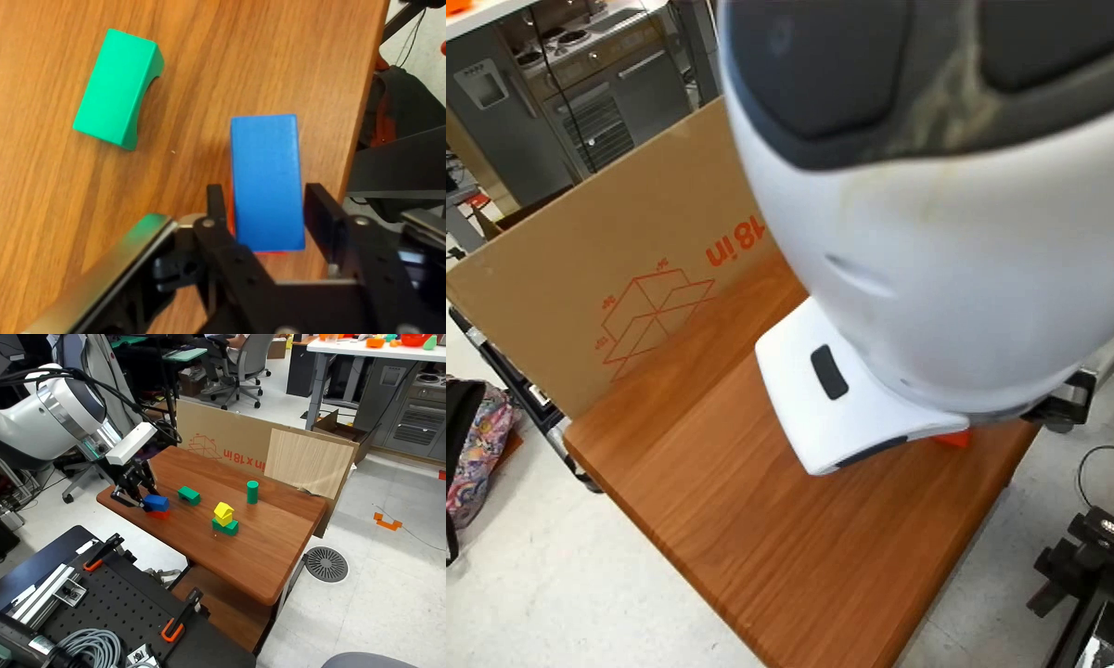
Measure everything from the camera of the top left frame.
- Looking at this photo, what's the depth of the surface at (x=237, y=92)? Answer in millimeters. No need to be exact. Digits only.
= 216
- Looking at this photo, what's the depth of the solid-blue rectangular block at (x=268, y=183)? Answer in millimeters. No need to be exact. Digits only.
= 154
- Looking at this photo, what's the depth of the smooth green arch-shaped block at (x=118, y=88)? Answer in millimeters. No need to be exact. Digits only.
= 187
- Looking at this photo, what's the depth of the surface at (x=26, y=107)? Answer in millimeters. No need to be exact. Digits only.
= 215
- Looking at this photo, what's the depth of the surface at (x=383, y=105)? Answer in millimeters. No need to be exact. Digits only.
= 871
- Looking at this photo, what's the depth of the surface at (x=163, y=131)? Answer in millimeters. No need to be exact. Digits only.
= 214
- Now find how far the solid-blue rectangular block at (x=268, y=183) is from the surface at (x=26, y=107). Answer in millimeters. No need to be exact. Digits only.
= 165
